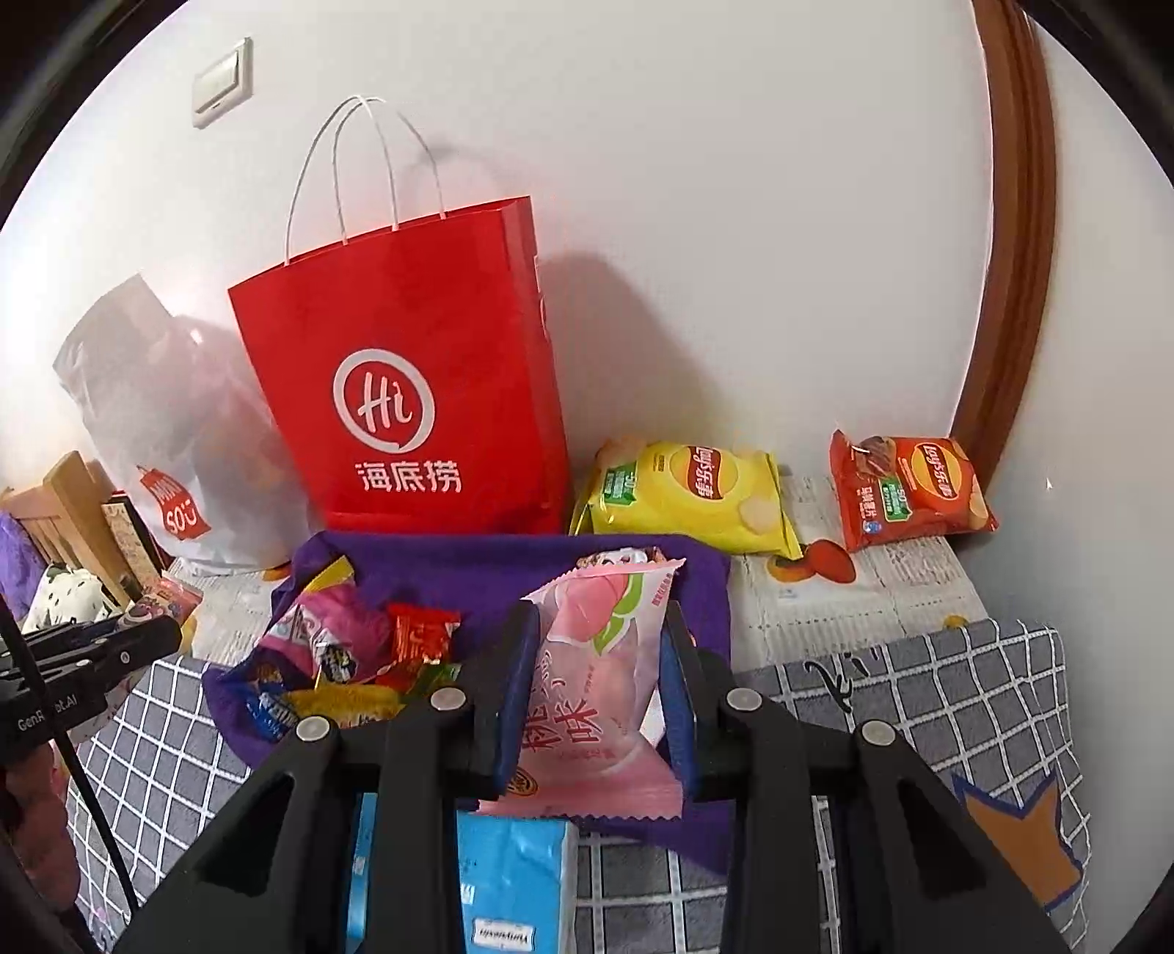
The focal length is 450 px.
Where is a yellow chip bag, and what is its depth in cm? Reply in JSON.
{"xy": [711, 494], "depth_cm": 36.7}
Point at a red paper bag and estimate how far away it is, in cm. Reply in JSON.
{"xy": [401, 356], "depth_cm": 26.5}
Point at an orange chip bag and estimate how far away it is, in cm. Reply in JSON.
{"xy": [899, 488], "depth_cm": 35.4}
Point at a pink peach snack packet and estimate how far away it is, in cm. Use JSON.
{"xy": [588, 763], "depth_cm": 9.9}
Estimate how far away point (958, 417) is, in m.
0.403
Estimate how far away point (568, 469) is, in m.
0.430
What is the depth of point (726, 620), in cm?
28.4
